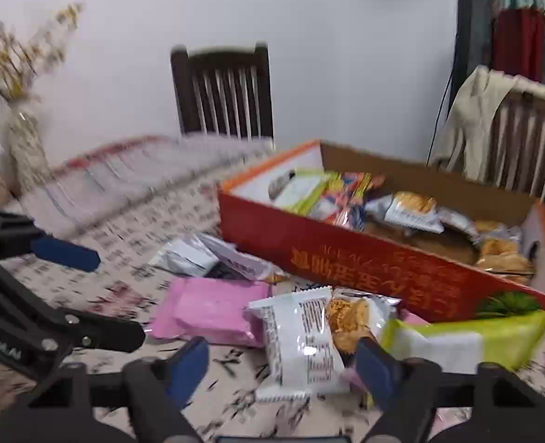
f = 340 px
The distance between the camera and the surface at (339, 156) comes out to 487 millimetres.
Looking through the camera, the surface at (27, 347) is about 105 millimetres away.
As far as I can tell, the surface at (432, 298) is 246 millimetres from the camera.
